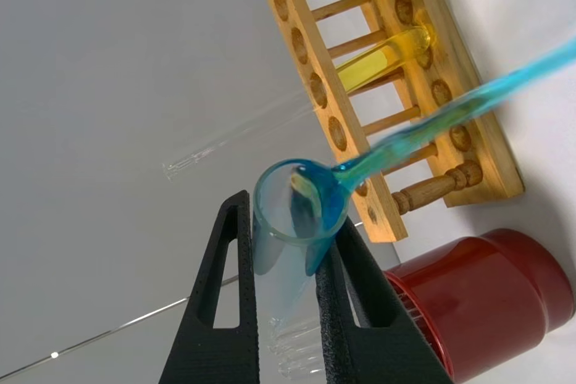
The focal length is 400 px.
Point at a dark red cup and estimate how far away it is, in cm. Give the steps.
Pixel: (483, 289)
Edges: (458, 240), (516, 355)
Size in the image = √((516 − 458)² + (355 − 240)²) = 129 px
Real size ≈ 7.4 cm
Depth = focal length × real size / size in the image = 400 × 7.4 / 129 = 22.9 cm
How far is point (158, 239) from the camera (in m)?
0.434
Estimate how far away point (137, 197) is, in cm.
43.5
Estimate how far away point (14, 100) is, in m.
0.429
